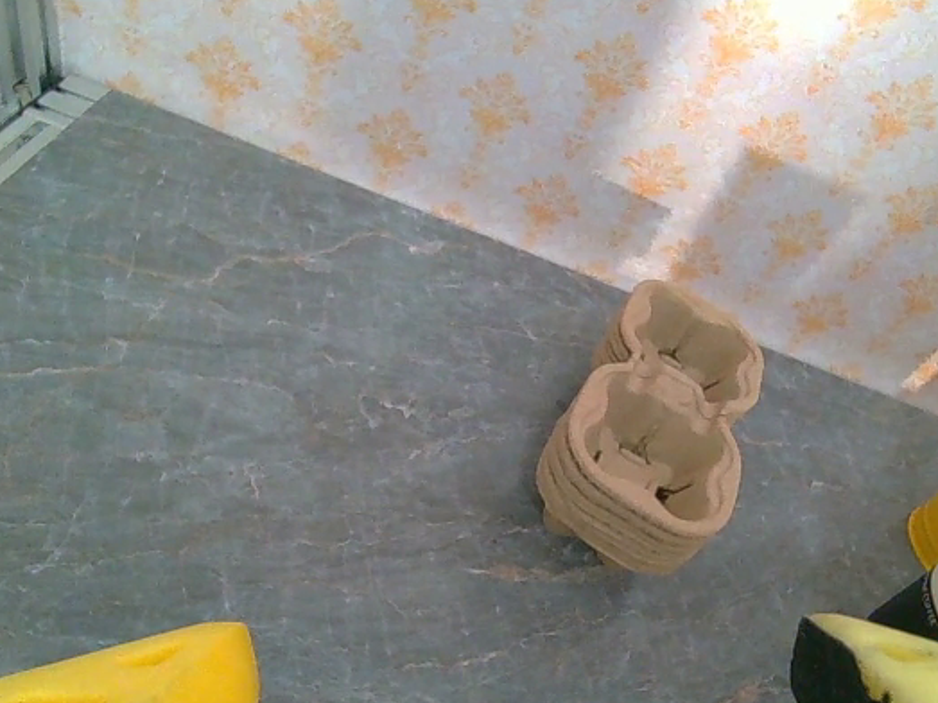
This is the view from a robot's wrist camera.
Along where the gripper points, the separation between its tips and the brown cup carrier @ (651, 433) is thirteen inches.
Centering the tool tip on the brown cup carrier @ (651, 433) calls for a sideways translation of three inches to the right.
